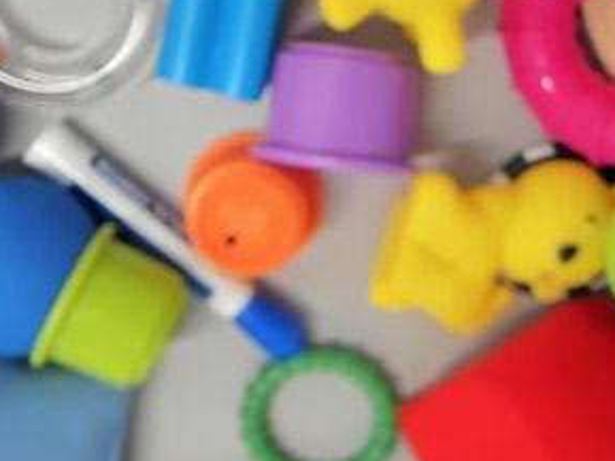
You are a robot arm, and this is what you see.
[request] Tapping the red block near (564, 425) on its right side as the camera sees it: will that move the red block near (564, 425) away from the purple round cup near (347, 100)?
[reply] no
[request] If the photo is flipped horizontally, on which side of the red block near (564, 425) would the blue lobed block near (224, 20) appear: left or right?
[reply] right
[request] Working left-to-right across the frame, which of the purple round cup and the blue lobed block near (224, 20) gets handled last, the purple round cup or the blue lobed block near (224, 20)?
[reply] the purple round cup
